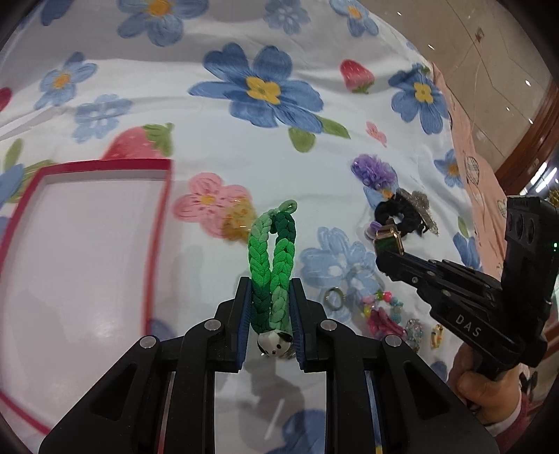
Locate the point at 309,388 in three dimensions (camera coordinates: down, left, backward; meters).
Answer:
(0.128, -0.032, -0.137)

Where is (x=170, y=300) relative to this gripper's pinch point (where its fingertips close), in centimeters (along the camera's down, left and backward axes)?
(2.2, 7.9, -2.2)

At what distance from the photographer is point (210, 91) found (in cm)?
31.5

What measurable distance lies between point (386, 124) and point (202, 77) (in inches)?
19.06

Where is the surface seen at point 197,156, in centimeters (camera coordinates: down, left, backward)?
(-9.0, 8.8, -24.2)

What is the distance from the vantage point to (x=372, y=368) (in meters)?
0.062

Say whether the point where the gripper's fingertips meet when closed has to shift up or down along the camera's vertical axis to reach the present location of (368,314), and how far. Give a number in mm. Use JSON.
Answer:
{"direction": "down", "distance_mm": 53}

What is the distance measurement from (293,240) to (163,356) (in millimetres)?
97

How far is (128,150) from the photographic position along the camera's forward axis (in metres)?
0.222

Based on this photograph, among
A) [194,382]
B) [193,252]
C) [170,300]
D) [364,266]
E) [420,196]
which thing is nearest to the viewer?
[194,382]

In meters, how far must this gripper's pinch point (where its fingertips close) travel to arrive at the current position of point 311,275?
0.084

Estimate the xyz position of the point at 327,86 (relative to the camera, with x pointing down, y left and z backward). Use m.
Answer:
(-0.354, -0.143, -0.433)

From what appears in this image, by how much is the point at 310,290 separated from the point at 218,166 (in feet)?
0.567

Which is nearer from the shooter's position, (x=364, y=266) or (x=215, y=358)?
(x=215, y=358)

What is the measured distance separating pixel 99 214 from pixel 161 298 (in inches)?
4.58

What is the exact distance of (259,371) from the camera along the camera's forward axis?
0.459ft

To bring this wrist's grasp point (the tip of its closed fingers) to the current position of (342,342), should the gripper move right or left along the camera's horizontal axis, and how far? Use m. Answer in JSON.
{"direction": "right", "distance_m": 0.027}

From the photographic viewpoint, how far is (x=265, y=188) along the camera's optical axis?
0.245 meters

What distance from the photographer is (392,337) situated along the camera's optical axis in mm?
66

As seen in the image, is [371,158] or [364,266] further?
[371,158]

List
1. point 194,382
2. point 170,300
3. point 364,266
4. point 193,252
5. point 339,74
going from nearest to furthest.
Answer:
point 194,382 → point 170,300 → point 193,252 → point 364,266 → point 339,74

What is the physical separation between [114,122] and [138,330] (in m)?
0.296

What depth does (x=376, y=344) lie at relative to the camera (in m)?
0.069

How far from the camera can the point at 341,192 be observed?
28.3 cm

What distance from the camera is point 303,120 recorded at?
36.5cm

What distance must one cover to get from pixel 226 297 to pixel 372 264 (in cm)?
17.2

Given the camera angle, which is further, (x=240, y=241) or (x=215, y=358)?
(x=240, y=241)
